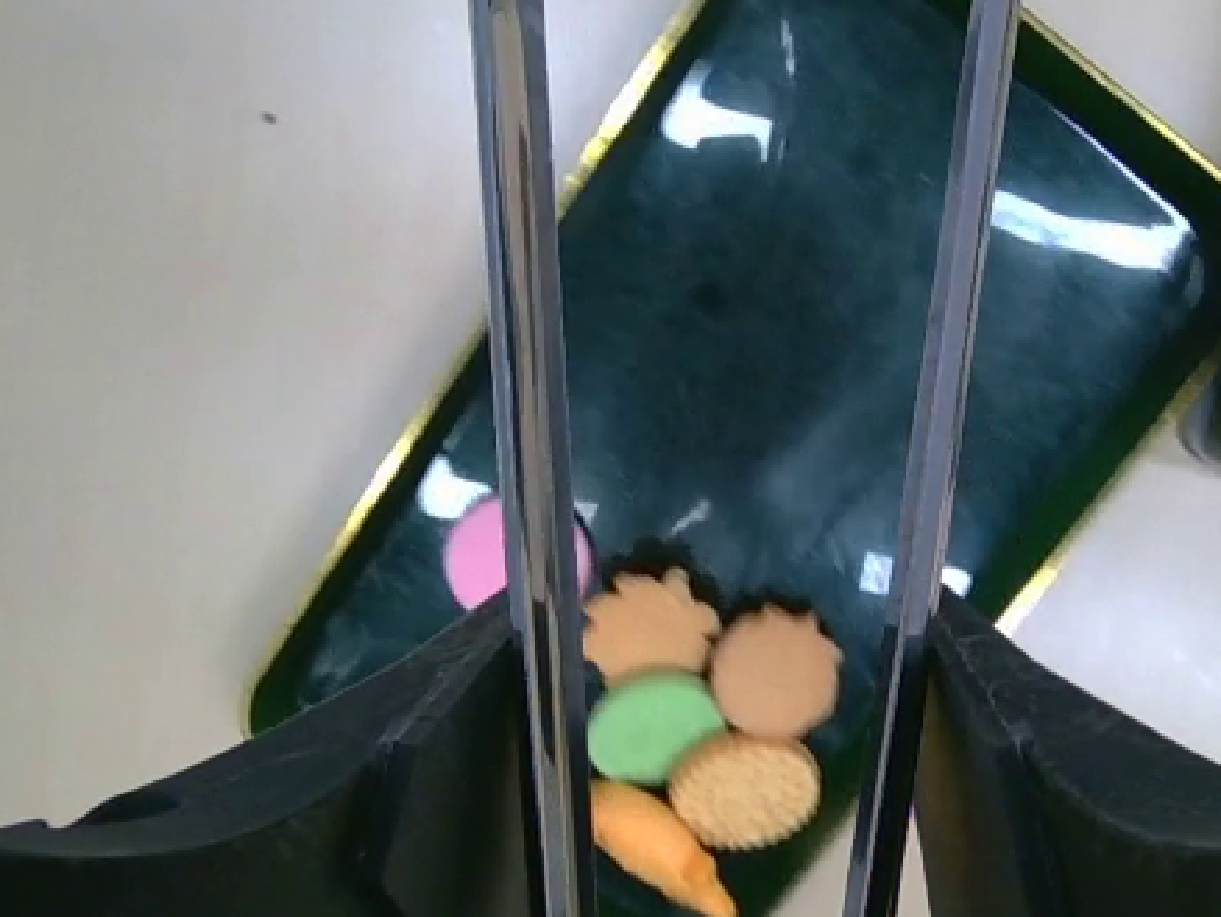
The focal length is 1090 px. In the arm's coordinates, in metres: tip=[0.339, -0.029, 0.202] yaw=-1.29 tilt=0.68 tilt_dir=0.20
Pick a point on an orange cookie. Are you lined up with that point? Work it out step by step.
Orange cookie: at (776, 667)
Going straight down, the gripper lands at: (716, 398)
Gap right in the picture ≈ 0.017 m
Gap up in the picture ≈ -0.082 m
Picture right, in the arm's axes = (cos(yaw), sin(yaw)) = (cos(-1.29), sin(-1.29)) = (0.277, -0.961)
Picture up, in the arm's axes = (-sin(yaw), cos(yaw)) = (0.961, 0.277)
Move = gap right × picture right + gap up × picture up = 0.017 × (0.277, -0.961) + (-0.082) × (0.961, 0.277) = (-0.074, -0.039) m
New position = tip + move = (0.339, -0.029) + (-0.074, -0.039) = (0.265, -0.068) m
Distance to move = √((-0.074)² + (-0.039)²) = 0.084 m
Lined up (within 0.02 m)? 0.084 ≥ 0.02, so no
